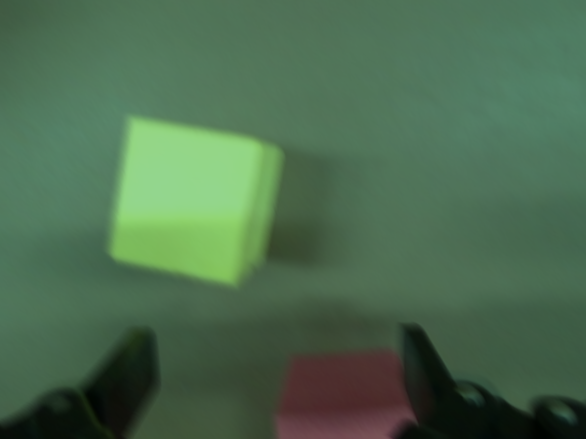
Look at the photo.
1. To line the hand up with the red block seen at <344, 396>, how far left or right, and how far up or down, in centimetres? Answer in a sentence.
Move the gripper 2.7 cm right and 3.6 cm down.
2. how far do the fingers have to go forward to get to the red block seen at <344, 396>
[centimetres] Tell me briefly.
Looks like 1.4 cm.
